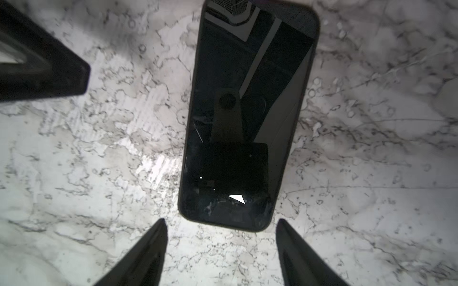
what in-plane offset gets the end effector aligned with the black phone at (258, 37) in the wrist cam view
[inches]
1.0 to the right, 3.8 up
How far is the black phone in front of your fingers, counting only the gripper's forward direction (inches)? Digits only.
2.6
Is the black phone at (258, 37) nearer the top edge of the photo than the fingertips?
yes
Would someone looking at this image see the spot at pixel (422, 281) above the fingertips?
no
